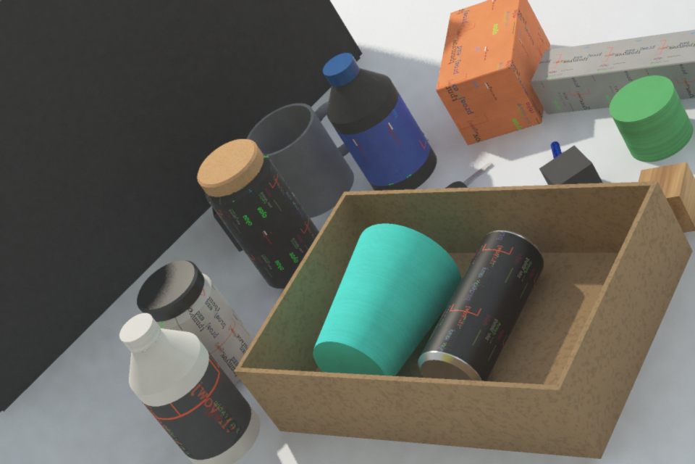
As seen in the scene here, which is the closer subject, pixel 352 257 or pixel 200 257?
pixel 352 257

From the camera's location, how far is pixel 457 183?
1.482m

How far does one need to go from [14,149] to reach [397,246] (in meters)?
0.410

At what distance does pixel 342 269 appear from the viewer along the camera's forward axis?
1.415 metres

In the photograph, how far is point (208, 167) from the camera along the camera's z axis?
1.444 metres

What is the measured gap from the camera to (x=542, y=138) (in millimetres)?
1475

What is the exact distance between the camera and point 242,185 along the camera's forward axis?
1.420m

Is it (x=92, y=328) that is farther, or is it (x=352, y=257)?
(x=92, y=328)

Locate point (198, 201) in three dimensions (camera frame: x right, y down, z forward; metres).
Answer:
(-0.147, -0.030, 1.650)

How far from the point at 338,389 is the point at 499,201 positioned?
0.669 ft

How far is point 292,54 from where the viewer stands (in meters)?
1.677

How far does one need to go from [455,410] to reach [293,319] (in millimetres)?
207

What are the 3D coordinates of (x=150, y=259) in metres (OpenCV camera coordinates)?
(-0.193, 0.027, 1.632)

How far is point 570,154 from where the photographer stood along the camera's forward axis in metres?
1.378

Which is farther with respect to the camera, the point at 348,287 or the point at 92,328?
the point at 92,328

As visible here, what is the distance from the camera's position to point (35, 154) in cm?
153.2

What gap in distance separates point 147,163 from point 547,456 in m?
0.577
